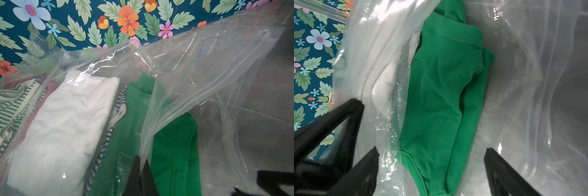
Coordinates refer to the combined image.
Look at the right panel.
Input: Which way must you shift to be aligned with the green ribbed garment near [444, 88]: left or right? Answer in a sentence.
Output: To bring the tool in line with the green ribbed garment near [444, 88], nudge it right.
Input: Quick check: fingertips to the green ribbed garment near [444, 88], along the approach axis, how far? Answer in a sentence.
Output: Ignoring sideways offset, the green ribbed garment near [444, 88] is ahead of the fingertips along the gripper's pointing direction by 0.097 meters.
